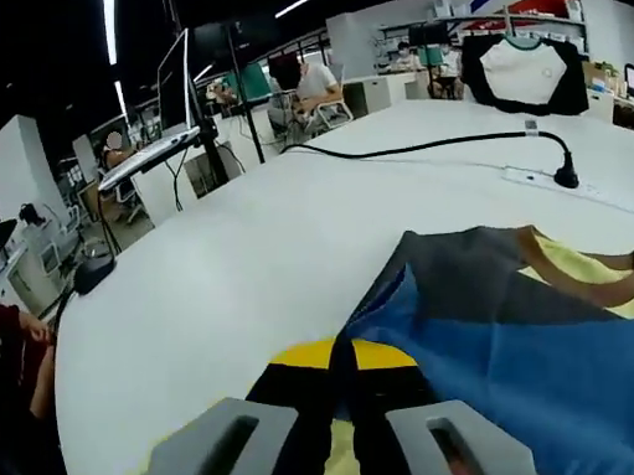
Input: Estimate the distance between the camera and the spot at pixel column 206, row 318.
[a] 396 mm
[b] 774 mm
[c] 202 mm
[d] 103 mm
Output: c
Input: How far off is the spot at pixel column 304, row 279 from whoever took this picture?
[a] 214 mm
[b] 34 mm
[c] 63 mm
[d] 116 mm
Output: a
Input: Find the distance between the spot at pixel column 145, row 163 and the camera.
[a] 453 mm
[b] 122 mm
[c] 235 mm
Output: a
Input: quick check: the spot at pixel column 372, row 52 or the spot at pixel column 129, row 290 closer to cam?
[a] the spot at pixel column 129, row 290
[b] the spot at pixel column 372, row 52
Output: a
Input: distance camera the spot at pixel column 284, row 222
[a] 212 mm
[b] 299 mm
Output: b
